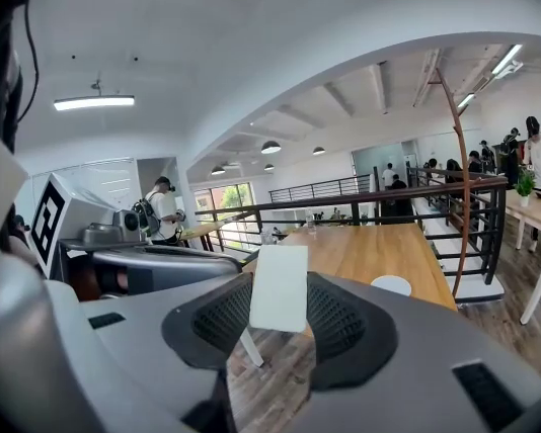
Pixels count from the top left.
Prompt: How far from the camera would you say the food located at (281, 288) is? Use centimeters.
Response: Approximately 10.3 centimeters

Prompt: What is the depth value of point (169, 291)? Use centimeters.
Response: Approximately 7.5 centimeters

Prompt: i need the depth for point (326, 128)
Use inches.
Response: Approximately 209.0 inches

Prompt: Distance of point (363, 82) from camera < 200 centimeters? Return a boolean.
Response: False

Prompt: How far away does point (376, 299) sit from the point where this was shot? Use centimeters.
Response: Approximately 6.6 centimeters

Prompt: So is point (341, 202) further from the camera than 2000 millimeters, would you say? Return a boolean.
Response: False

